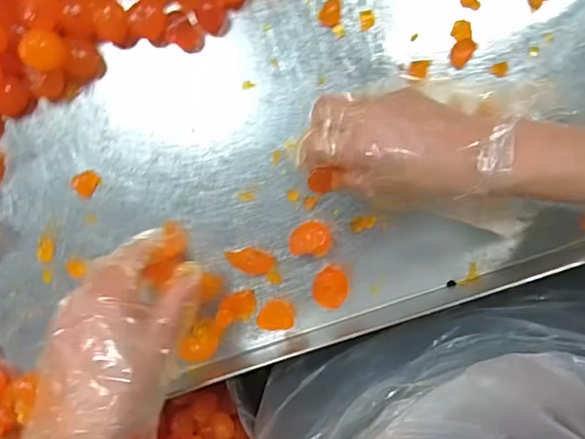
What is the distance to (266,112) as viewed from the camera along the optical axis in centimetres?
40.0

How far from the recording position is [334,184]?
0.376 metres

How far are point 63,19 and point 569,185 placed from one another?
357mm

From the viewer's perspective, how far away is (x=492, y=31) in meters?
0.376

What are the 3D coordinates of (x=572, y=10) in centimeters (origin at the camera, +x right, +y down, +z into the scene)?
(19.9, -14.8, 36.7)

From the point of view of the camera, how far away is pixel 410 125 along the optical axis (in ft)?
1.022

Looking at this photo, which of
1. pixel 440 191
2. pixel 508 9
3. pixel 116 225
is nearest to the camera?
pixel 440 191

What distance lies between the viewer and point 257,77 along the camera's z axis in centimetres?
39.8

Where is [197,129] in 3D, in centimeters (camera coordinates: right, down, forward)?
(-7.5, -7.1, 40.7)

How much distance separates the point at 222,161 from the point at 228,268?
0.085 metres

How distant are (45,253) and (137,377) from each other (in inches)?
6.77

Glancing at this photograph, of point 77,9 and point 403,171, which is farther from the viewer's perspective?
point 77,9

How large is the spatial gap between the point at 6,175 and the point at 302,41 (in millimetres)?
261

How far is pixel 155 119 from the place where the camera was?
0.409 metres

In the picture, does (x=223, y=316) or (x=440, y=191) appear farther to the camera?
(x=223, y=316)

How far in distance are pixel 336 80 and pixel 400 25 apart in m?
0.060

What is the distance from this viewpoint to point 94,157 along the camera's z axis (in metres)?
0.412

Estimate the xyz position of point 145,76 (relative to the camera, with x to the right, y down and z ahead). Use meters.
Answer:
(-0.116, -0.113, 0.407)

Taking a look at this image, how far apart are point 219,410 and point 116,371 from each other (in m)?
0.300

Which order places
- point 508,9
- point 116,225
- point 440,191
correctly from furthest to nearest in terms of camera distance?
point 116,225 > point 508,9 > point 440,191

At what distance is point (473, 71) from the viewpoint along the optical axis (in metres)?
0.376

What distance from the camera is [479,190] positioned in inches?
11.63

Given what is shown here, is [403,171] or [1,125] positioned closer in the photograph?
[403,171]
